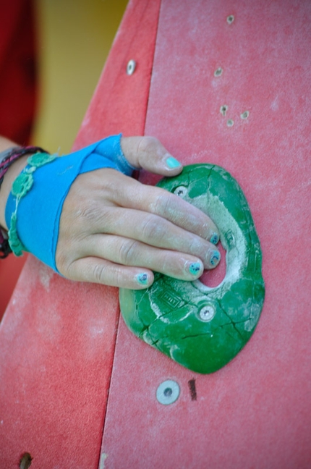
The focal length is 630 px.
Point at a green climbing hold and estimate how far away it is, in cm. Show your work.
Location: (196, 303)
Endpoints: (186, 365), (228, 173)
Size in pixels = sqrt((228 - 186)**2 + (365 - 173)**2) = 197 px
True size ~ 14.0 cm
Depth = focal length * true size / size in pixels = 630 * 14.0 / 197 = 44.8 cm
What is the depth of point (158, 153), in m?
0.489
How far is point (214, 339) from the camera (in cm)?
43.4
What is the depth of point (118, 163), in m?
0.508
